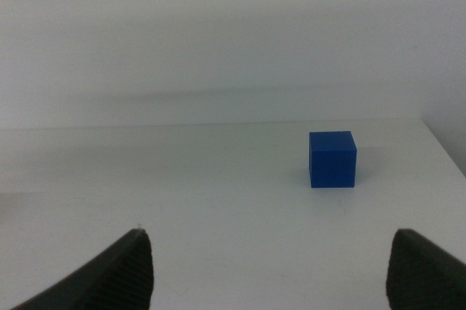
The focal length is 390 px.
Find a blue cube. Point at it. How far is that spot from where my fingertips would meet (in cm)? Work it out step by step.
Where the fingertips would meet: pixel (267, 262), depth ~ 11.9 cm
Blue cube: pixel (333, 159), depth ~ 43.4 cm
Ahead = object depth - fingertip depth = 43.4 - 11.9 = 31.5 cm
Right of the fingertips ~ 9.3 cm
Down from the fingertips ~ -2.9 cm
Distance = sqrt(ahead**2 + right**2 + down**2) = sqrt(31.5**2 + 9.3**2 + (-2.9)**2) = 33.0 cm
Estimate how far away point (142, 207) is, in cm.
44.9
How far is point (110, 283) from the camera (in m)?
0.09
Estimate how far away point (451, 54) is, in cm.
56.5
